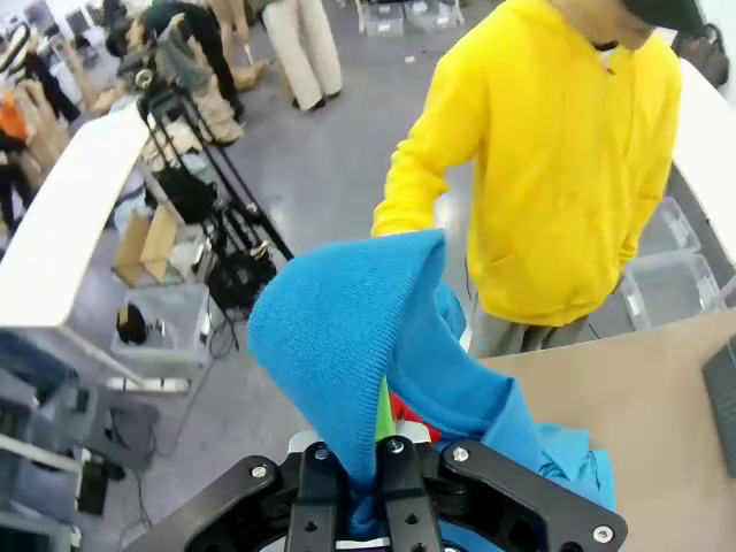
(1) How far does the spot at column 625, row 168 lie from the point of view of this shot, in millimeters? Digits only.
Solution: 635
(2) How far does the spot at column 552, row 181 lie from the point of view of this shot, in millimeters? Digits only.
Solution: 657
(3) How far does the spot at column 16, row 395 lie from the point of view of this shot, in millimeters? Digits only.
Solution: 1906
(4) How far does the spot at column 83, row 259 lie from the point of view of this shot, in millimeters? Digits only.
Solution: 1172
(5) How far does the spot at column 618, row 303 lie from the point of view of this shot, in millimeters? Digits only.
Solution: 1713
